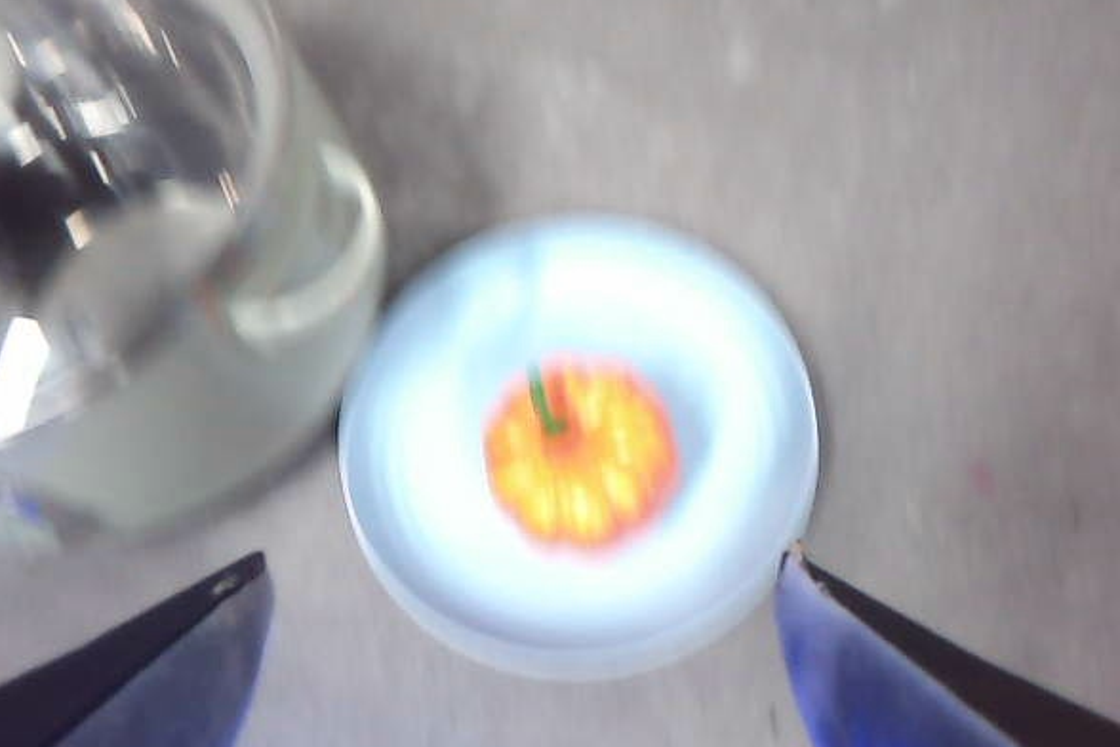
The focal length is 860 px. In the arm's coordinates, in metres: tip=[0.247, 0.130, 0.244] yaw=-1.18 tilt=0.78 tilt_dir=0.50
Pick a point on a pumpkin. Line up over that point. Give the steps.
Pumpkin: pixel (580, 448)
Going straight down, the gripper lands at: (585, 702)
Gap right in the picture ≈ 0.002 m
Gap up in the picture ≈ 0.086 m
Picture right, in the arm's axes = (cos(yaw), sin(yaw)) = (cos(-1.18), sin(-1.18)) = (0.381, -0.925)
Picture up, in the arm's axes = (-sin(yaw), cos(yaw)) = (0.925, 0.381)
Move = gap right × picture right + gap up × picture up = 0.002 × (0.381, -0.925) + 0.086 × (0.925, 0.381) = (0.080, 0.031) m
Goal = tip + move = (0.247, 0.130) + (0.080, 0.031) = (0.327, 0.161) m
Distance to move = √(0.080² + 0.031²) = 0.086 m
Already lined up (within 0.02 m)? 0.086 ≥ 0.02, so no
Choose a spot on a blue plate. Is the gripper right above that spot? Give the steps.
Blue plate: pixel (583, 286)
Going straight down, the gripper lands at: (585, 702)
Gap right in the picture ≈ 0.004 m
Gap up in the picture ≈ 0.183 m
Picture right, in the arm's axes = (cos(yaw), sin(yaw)) = (cos(-1.18), sin(-1.18)) = (0.381, -0.925)
Picture up, in the arm's axes = (-sin(yaw), cos(yaw)) = (0.925, 0.381)
Move = gap right × picture right + gap up × picture up = 0.004 × (0.381, -0.925) + 0.183 × (0.925, 0.381) = (0.171, 0.066) m
Goal = tip + move = (0.247, 0.130) + (0.171, 0.066) = (0.418, 0.196) m
Distance to move = √(0.171² + 0.066²) = 0.183 m
Lined up (within 0.02 m)? 0.183 ≥ 0.02, so no
